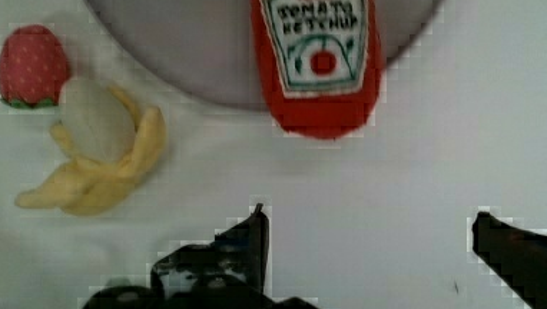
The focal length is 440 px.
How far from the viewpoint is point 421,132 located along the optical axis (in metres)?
0.302

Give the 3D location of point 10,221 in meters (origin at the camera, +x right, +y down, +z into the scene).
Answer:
(-0.168, 0.043, 0.289)

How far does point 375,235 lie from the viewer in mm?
288

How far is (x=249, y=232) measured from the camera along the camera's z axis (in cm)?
13.4

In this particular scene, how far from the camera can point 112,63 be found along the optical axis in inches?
12.11

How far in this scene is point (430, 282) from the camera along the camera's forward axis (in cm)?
28.3

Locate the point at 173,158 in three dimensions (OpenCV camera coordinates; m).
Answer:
(-0.066, 0.002, 0.296)

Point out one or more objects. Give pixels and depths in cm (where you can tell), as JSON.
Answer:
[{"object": "felt-like ketchup", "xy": [317, 56]}, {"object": "strawberry", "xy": [32, 66], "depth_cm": 27.5}, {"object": "soft peeled banana", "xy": [96, 163], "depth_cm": 27.2}]

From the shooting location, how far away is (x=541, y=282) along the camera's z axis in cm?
12.8

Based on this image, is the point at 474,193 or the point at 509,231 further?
the point at 474,193

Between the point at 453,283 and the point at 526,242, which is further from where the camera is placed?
the point at 453,283

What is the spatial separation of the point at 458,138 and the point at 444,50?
0.212ft

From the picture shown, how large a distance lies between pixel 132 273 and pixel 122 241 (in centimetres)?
2.2

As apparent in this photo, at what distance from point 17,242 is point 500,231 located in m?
0.278

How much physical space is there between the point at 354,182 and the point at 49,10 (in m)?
0.244

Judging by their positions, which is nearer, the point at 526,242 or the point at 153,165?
the point at 526,242

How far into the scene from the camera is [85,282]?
0.283 m

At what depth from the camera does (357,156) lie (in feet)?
0.979
